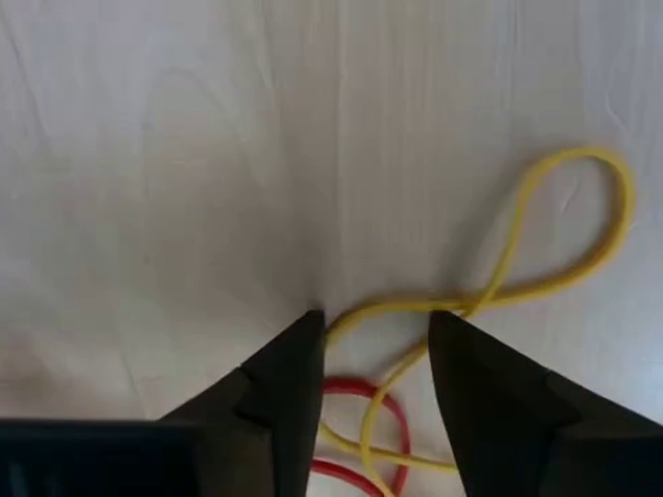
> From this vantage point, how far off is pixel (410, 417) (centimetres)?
Close to 10.8 cm.
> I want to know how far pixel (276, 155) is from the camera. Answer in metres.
0.082 m or so.
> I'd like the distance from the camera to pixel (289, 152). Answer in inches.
Roughly 3.2 in.
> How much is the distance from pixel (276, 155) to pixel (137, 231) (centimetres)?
Somewhere around 3.1 cm.
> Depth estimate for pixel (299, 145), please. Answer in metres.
Depth: 0.082 m.
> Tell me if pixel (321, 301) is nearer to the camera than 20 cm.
yes
